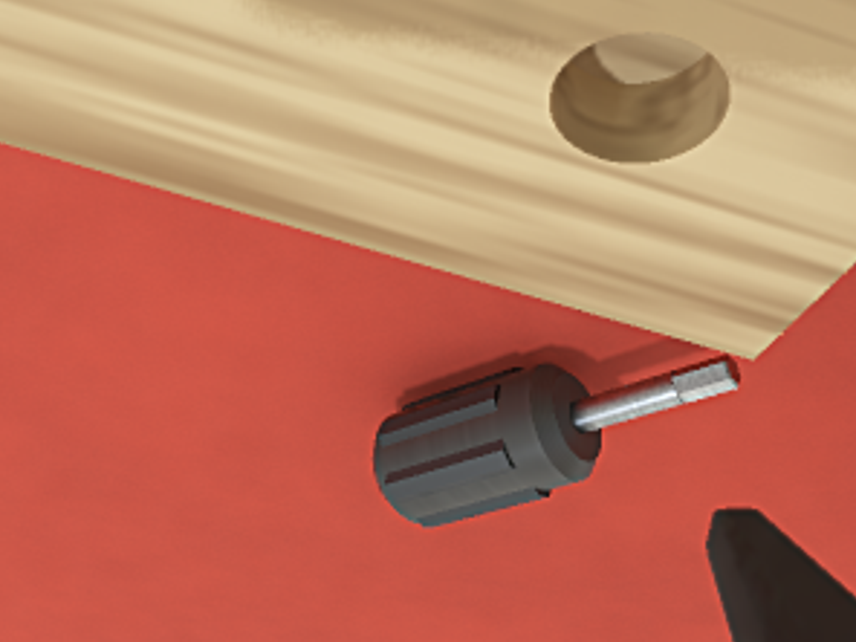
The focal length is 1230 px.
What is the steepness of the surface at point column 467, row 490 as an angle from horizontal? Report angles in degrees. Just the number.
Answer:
8
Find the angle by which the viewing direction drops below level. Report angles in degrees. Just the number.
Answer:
36
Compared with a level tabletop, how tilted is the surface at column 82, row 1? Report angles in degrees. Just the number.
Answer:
0
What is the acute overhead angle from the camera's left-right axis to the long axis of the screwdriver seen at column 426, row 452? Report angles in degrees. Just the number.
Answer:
38
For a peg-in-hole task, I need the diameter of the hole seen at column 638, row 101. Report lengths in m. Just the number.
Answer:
0.022
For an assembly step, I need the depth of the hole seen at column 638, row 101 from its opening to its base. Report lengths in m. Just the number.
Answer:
0.015
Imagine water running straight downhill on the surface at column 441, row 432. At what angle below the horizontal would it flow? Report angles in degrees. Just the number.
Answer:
67
